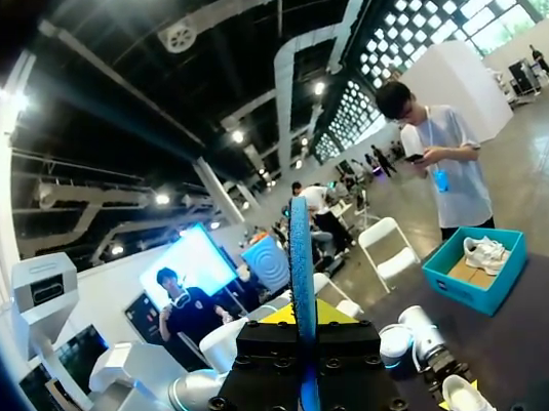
A string stretched from the spot at (191,154) to the spot at (275,254) would measure 3.8 m.
Subtracting the depth of the spot at (304,329) from that of the spot at (200,303) gives 1.8 m.
Of the spot at (191,154) and the spot at (251,51), the one in front from the camera's view is the spot at (251,51).
The spot at (128,271) is at a depth of 2.9 m.
Comparing the spot at (275,254) with the spot at (339,45), the object at greater depth is the spot at (339,45).
